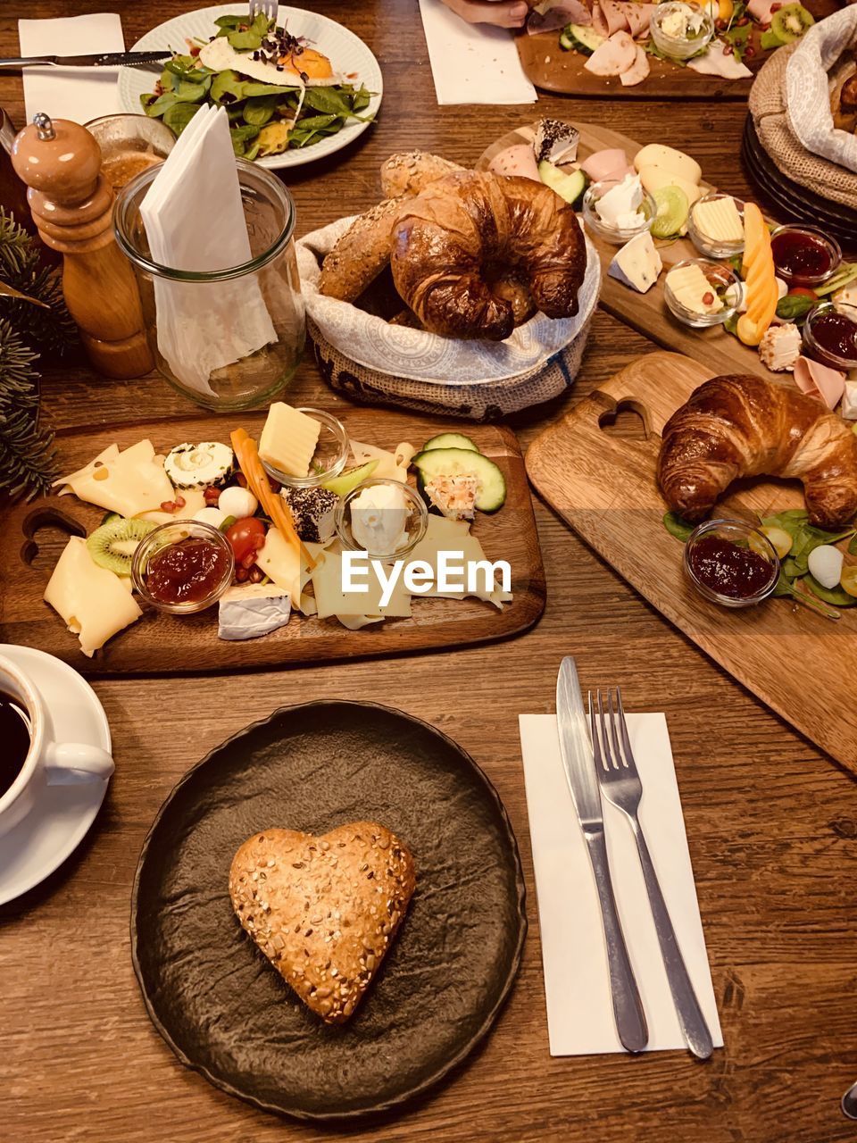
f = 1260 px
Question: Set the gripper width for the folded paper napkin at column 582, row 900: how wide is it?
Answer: 0.085 m.

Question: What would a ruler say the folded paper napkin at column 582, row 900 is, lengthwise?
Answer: 0.185 m.

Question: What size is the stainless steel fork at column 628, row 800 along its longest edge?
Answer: 0.212 m.

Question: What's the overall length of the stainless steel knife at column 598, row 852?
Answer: 0.221 m.

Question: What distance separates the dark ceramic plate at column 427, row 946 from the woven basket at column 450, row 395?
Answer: 0.345 m.

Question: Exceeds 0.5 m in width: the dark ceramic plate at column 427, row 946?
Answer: No.

